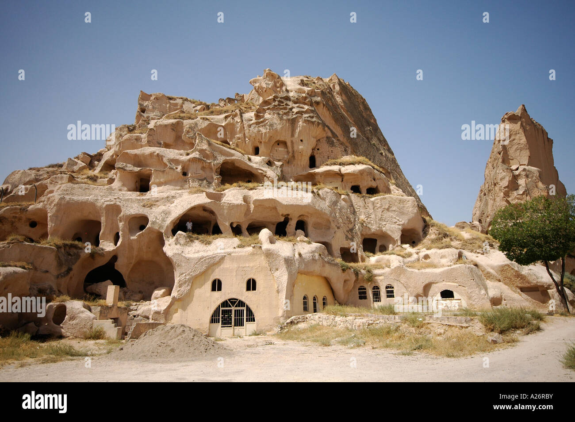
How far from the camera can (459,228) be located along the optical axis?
3784 cm

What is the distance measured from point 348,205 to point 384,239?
187 inches

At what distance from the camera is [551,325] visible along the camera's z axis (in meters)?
16.2

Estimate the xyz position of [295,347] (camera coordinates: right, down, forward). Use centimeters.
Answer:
(34, 589, 1672)

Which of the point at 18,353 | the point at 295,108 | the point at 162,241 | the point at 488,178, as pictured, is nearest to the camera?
the point at 18,353

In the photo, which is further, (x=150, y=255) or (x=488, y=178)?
(x=488, y=178)

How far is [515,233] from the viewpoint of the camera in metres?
22.9

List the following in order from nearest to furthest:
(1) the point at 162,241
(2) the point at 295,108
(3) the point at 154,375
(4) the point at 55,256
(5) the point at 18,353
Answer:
1. (3) the point at 154,375
2. (5) the point at 18,353
3. (4) the point at 55,256
4. (1) the point at 162,241
5. (2) the point at 295,108

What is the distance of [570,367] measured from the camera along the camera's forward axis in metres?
9.52

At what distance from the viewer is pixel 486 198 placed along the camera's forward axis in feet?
153

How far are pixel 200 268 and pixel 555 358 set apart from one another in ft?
58.7

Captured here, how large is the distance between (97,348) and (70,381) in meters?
8.05

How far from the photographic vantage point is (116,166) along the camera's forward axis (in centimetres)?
3266

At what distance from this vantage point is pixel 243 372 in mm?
10812

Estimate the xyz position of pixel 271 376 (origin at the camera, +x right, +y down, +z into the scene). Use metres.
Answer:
(-0.42, 4.29, 10.02)

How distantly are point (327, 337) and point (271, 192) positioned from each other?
13.5 meters

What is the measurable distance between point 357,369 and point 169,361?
6.36 meters

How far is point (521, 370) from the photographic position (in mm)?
9750

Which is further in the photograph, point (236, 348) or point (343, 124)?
point (343, 124)

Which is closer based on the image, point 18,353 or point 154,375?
point 154,375

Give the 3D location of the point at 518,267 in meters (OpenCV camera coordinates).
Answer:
(15.80, 3.89, 26.45)

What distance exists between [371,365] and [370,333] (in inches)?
226

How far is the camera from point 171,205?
90.3 ft
